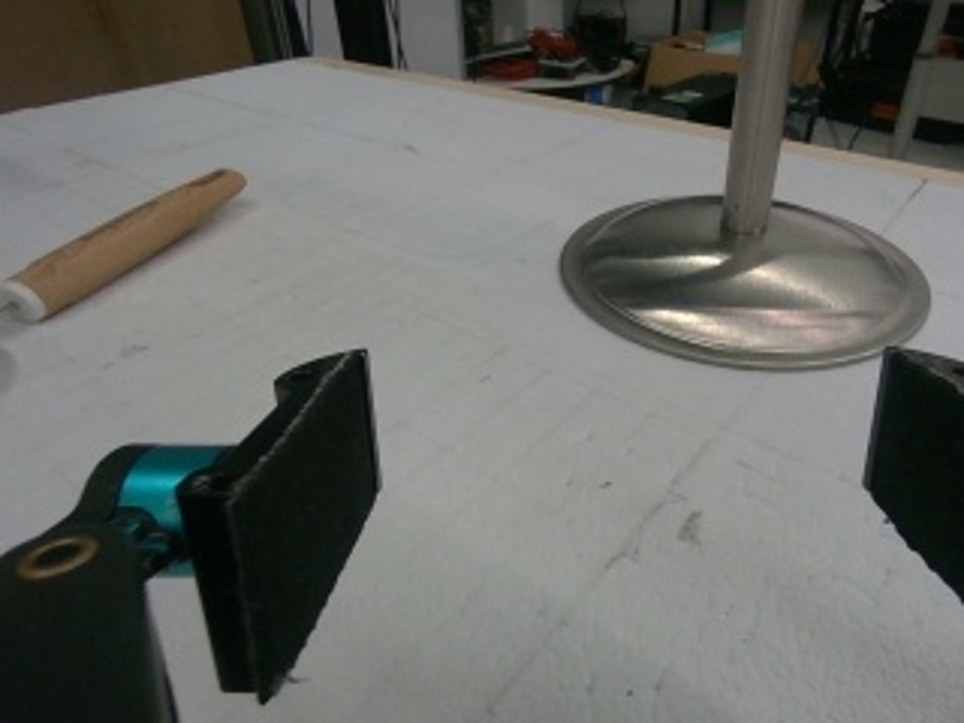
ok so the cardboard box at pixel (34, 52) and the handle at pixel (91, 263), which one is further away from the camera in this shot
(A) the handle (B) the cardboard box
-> (B) the cardboard box
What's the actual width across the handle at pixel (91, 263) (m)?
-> 0.022 m
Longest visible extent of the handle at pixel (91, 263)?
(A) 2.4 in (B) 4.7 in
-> (B) 4.7 in
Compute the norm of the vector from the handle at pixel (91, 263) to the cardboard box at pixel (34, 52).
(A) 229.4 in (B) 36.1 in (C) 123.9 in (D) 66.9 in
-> (D) 66.9 in
